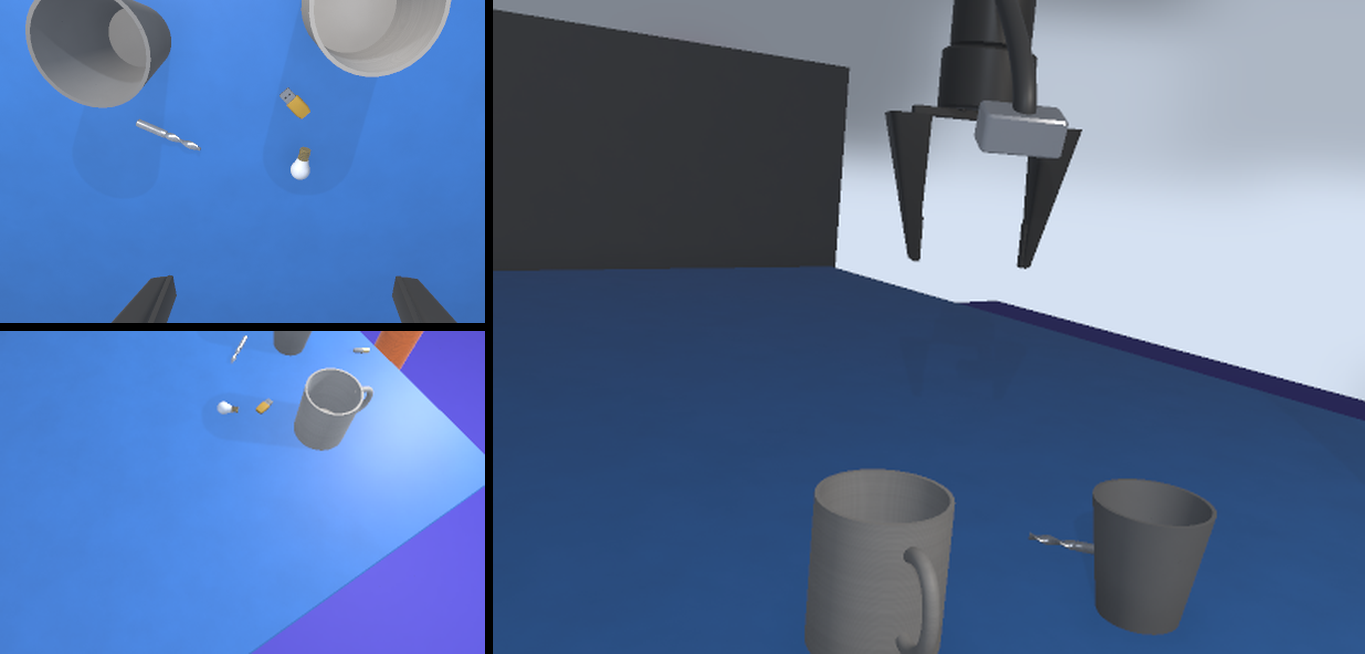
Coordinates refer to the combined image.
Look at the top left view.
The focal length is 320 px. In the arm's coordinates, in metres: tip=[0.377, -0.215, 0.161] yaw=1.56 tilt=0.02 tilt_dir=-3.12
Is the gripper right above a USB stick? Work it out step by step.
USB stick: at (295, 103)
Where the gripper would land: (284, 97)
Offset right in the picture ≈ 0.012 m
Offset up in the picture ≈ -0.006 m
Picture right, in the arm's axes = (cos(yaw), sin(yaw)) = (cos(1.56), sin(1.56)) = (0.011, 1.000)
Picture up, in the arm's axes = (-sin(yaw), cos(yaw)) = (-1.000, 0.011)
Move = offset right * picture right + offset up * picture up = 0.012 * (0.011, 1.000) + (-0.006) * (-1.000, 0.011) = (0.006, 0.012) m
Goal = tip + move = (0.377, -0.215) + (0.006, 0.012) = (0.383, -0.203) m
Length of the move = sqrt(0.006^2 + 0.012^2) = 0.013 m
Lined up (within 0.02 m)? 0.013 < 0.02, so yes
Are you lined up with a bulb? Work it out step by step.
Bulb: at (300, 164)
Where the gripper would land: (284, 97)
Offset right in the picture ≈ 0.019 m
Offset up in the picture ≈ -0.069 m
Picture right, in the arm's axes = (cos(yaw), sin(yaw)) = (cos(1.56), sin(1.56)) = (0.011, 1.000)
Picture up, in the arm's axes = (-sin(yaw), cos(yaw)) = (-1.000, 0.011)
Move = offset right * picture right + offset up * picture up = 0.019 * (0.011, 1.000) + (-0.069) * (-1.000, 0.011) = (0.069, 0.018) m
Goal = tip + move = (0.377, -0.215) + (0.069, 0.018) = (0.446, -0.197) m
Length of the move = sqrt(0.069^2 + 0.018^2) = 0.071 m
Lined up (within 0.02 m)? 0.071 >= 0.02, so no
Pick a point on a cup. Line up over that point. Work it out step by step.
Cup: at (95, 42)
Where the gripper would land: (284, 97)
Offset right in the picture ≈ -0.167 m
Offset up in the picture ≈ 0.054 m
Picture right, in the arm's axes = (cos(yaw), sin(yaw)) = (cos(1.56), sin(1.56)) = (0.011, 1.000)
Picture up, in the arm's axes = (-sin(yaw), cos(yaw)) = (-1.000, 0.011)
Move = offset right * picture right + offset up * picture up = -0.167 * (0.011, 1.000) + 0.054 * (-1.000, 0.011) = (-0.056, -0.166) m
Goal = tip + move = (0.377, -0.215) + (-0.056, -0.166) = (0.321, -0.381) m
Length of the move = sqrt((-0.056)^2 + (-0.166)^2) = 0.175 m
Lined up before moving (within 0.02 m)? 0.175 >= 0.02, so no
